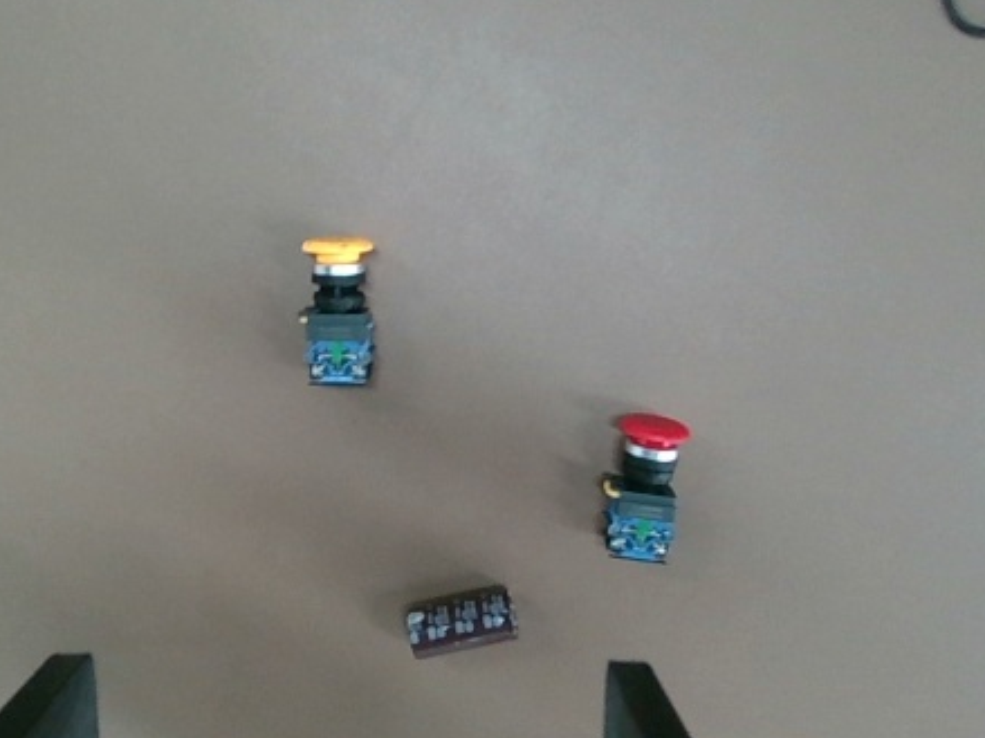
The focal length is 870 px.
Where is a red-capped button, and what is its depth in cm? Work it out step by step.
Position in the image: (658, 431)
Opposite edges: (619, 427), (690, 435)
Apparent size = sqrt((690 - 619)^2 + (435 - 427)^2) = 71 px
Real size: about 3.8 cm
Depth = focal length * real size / apparent size = 870 * 3.8 / 71 = 46.6 cm
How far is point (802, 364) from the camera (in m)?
0.489
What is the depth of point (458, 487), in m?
0.512
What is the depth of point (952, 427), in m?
0.488
